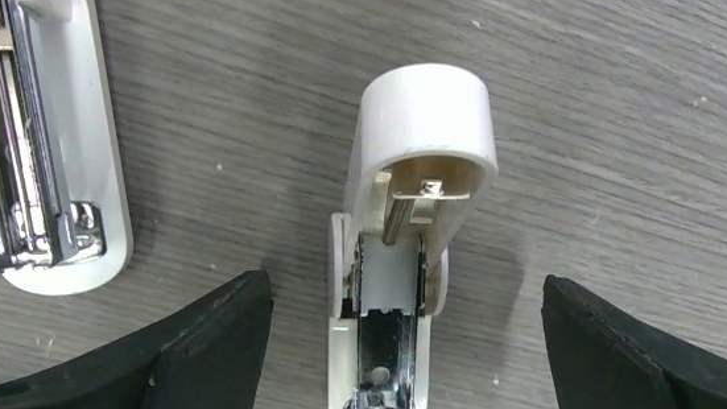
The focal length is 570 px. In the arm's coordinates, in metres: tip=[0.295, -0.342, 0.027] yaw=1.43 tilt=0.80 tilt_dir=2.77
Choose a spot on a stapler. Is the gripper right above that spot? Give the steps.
Stapler: at (86, 102)
Spot straight below the gripper: (402, 292)
Offset right in the picture ≈ -0.073 m
Offset up in the picture ≈ 0.047 m
Picture right, in the arm's axes = (cos(yaw), sin(yaw)) = (cos(1.43), sin(1.43)) = (0.140, 0.990)
Picture up, in the arm's axes = (-sin(yaw), cos(yaw)) = (-0.990, 0.140)
Move = offset right * picture right + offset up * picture up = -0.073 * (0.140, 0.990) + 0.047 * (-0.990, 0.140) = (-0.057, -0.066) m
Target = tip + move = (0.295, -0.342) + (-0.057, -0.066) = (0.238, -0.408) m
Length of the move = sqrt((-0.057)^2 + (-0.066)^2) = 0.087 m
Lined up (within 0.02 m)? 0.087 >= 0.02, so no
